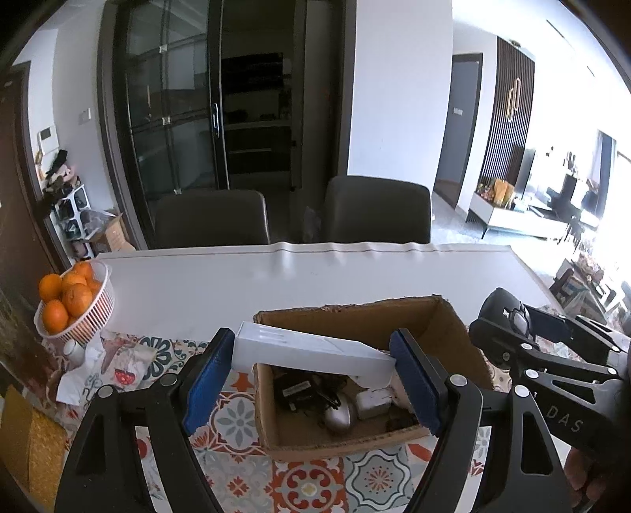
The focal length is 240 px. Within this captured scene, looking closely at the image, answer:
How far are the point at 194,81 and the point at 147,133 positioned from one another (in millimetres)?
461

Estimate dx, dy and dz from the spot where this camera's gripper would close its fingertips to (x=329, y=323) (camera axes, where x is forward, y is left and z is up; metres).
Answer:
(0.147, -0.020, -0.029)

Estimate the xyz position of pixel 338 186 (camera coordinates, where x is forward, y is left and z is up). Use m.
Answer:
(0.744, -0.081, 0.264)

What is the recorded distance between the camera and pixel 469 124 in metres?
2.347

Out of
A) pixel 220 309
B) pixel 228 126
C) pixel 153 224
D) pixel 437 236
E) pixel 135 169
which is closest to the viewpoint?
pixel 220 309

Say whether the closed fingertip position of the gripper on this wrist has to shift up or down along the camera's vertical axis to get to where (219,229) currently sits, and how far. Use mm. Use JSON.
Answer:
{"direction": "up", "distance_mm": 145}

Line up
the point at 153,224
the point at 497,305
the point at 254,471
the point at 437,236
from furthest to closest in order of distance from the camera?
1. the point at 437,236
2. the point at 153,224
3. the point at 254,471
4. the point at 497,305

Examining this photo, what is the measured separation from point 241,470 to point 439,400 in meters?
0.310

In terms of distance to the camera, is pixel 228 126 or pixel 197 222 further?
pixel 228 126

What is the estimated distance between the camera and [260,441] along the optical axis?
6.05 inches

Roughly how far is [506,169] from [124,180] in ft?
12.109

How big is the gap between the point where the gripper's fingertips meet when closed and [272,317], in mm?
137

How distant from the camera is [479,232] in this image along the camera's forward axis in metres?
2.233

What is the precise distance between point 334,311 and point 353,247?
0.380 metres

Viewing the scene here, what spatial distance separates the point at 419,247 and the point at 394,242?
0.529 ft

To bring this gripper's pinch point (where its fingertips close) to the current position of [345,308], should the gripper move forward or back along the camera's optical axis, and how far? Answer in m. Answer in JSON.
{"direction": "forward", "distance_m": 0.136}

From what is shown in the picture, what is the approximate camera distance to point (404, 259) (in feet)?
1.940

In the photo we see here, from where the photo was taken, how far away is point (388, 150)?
1.243 m

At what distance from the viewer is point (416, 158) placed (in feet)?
4.191

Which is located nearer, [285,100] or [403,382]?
[403,382]

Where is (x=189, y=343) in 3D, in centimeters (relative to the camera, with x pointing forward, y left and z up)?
(38.4, 22.4, -13.5)

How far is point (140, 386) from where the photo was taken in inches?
11.79

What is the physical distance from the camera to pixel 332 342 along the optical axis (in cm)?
11.5

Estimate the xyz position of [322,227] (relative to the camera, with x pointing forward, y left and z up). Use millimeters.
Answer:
(816, -31, 140)

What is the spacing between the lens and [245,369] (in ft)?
0.332

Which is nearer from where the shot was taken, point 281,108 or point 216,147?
point 216,147

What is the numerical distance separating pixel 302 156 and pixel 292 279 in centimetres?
119.8
